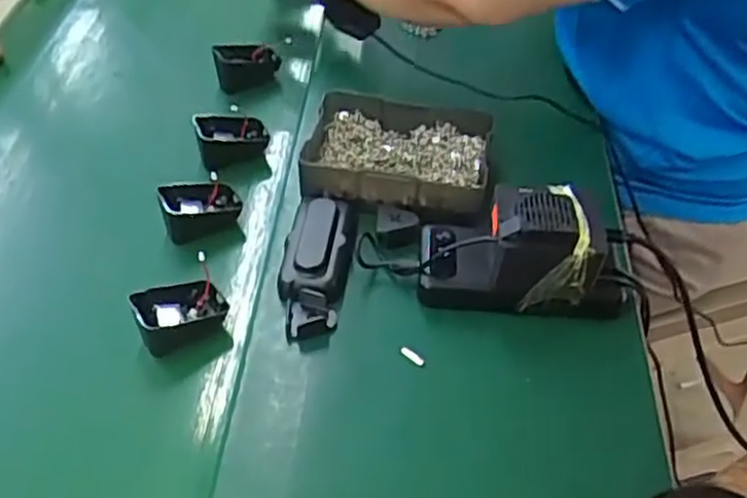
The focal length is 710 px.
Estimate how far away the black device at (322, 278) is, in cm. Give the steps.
Endpoints: (329, 197), (297, 341)
Physical span ≈ 12.0 cm
Apparent span = √((329 − 297)² + (341 − 197)²) = 148 px
Depth = focal length × physical span / apparent span = 710 × 12.0 / 148 = 57.6 cm
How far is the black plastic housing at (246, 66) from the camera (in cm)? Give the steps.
Endpoints: (213, 61), (281, 61)
Physical span ≈ 7.3 cm
Apparent span = 281 − 213 = 68 px
Depth = focal length × physical span / apparent span = 710 × 7.3 / 68 = 76.2 cm
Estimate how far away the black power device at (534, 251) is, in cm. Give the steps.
Endpoints: (419, 272), (624, 284)
Physical span ≈ 15.7 cm
Apparent span = √((624 − 419)² + (284 − 272)²) = 205 px
Depth = focal length × physical span / apparent span = 710 × 15.7 / 205 = 54.4 cm
